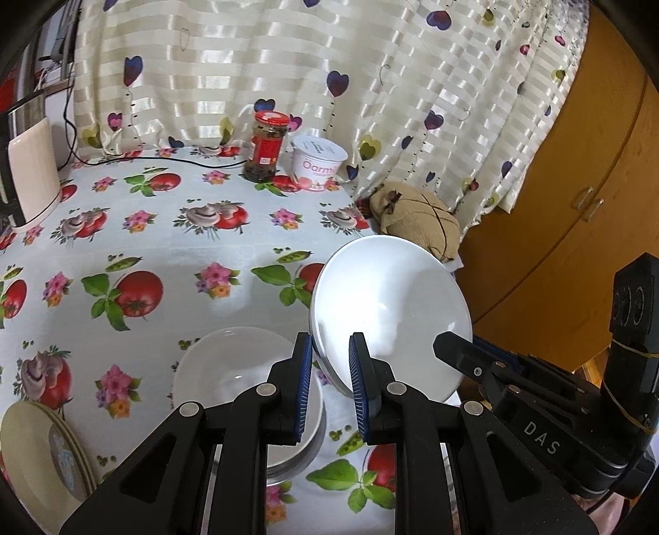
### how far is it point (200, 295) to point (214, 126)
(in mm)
That's roughly 411 millimetres.

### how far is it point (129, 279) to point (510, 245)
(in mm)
That's roughly 1050 millimetres.

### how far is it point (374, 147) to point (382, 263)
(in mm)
That's roughly 558 millimetres.

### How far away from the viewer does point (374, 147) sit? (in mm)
Somewhere near 608 millimetres.

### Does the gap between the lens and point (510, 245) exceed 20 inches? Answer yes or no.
Yes.

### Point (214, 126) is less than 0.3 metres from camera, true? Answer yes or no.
No.

